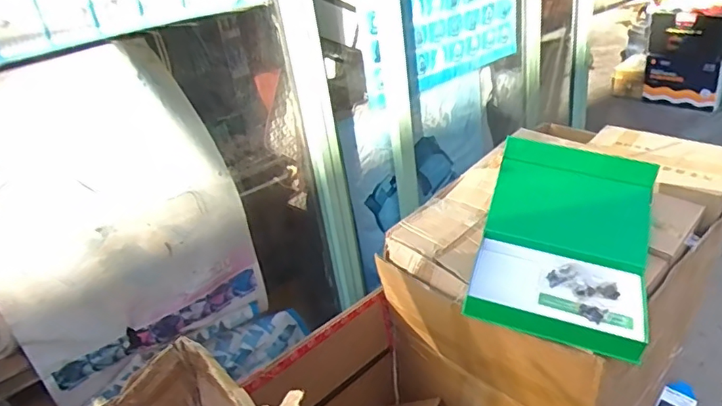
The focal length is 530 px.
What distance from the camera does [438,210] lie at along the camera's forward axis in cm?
115.7

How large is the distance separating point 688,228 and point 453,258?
47.4 cm

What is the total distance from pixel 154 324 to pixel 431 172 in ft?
2.995

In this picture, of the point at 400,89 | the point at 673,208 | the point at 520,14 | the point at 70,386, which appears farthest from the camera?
the point at 520,14

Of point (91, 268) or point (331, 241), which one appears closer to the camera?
point (91, 268)

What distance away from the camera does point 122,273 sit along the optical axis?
1.200 meters

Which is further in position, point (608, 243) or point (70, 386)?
point (70, 386)

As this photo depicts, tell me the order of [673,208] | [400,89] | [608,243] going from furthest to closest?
[400,89] > [673,208] > [608,243]

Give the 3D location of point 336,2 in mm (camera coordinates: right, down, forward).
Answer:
(-59, -496, 1311)

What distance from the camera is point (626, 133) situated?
4.381 feet

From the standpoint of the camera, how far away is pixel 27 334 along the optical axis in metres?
1.146

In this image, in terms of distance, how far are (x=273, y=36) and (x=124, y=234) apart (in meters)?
0.571

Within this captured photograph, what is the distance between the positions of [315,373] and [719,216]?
35.90 inches

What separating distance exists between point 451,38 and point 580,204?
776mm

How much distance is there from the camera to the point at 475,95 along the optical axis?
1.721 metres

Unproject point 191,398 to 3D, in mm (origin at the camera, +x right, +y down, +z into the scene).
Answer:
(-278, 321, 869)

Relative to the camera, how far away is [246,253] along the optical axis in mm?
1379

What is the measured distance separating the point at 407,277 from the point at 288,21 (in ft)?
2.128

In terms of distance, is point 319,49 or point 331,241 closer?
point 319,49

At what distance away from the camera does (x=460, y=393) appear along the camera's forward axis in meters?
1.227

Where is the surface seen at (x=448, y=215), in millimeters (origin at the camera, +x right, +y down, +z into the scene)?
(186, 27, 1135)

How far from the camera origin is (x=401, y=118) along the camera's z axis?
1542 millimetres

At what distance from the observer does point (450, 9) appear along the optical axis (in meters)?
1.563
